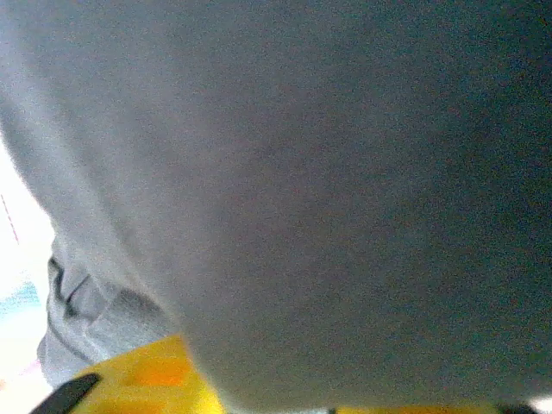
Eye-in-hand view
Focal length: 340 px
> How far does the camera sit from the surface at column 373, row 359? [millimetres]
Roughly 62 mm.
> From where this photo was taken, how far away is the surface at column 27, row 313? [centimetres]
It's 48.0 cm away.
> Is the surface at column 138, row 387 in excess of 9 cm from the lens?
No
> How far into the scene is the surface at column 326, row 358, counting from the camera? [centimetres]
It's 6.4 cm away.
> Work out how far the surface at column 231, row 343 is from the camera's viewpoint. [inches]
It's 2.7 in away.
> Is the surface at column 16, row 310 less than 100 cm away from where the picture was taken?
Yes
